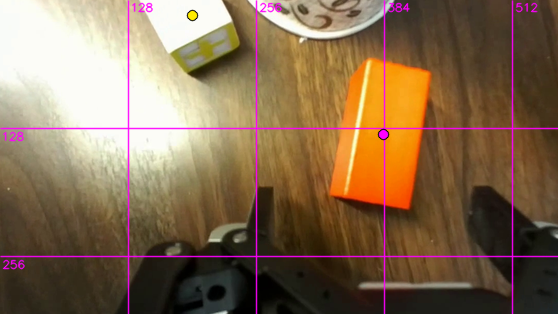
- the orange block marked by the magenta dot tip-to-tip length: 58 mm
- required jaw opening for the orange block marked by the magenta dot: 36 mm
